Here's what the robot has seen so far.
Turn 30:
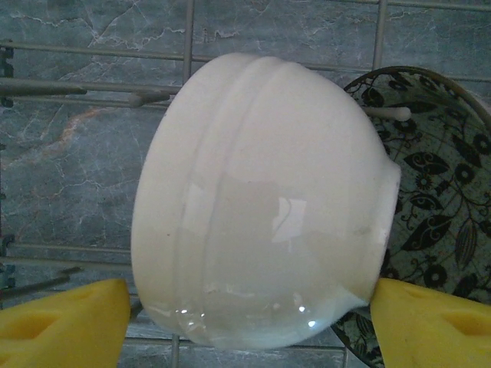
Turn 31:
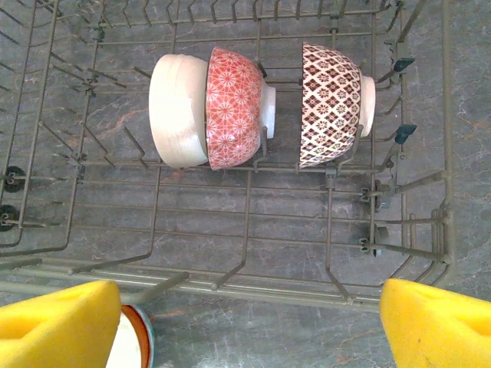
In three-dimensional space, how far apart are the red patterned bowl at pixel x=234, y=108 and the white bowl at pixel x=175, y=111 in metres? 0.052
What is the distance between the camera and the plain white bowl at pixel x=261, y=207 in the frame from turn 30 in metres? 0.077
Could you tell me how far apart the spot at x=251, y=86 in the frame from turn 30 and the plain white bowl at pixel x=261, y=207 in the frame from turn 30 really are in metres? 0.033
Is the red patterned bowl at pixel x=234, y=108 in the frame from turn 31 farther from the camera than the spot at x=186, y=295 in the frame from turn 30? Yep
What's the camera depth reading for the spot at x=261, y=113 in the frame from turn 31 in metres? 0.258
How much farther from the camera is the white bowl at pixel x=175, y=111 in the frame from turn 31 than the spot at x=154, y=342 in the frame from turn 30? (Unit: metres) 0.034
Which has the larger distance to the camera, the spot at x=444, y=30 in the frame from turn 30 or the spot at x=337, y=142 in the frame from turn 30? spot at x=444, y=30 in the frame from turn 30
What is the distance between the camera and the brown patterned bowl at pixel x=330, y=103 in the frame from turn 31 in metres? 0.228
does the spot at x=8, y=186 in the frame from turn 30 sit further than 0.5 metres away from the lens Nope
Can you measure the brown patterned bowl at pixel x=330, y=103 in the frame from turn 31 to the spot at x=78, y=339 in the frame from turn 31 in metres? 0.211
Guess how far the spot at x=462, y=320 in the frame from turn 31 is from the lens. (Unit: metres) 0.069
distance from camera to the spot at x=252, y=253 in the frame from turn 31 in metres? 0.355
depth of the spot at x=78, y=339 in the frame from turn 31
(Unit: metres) 0.073
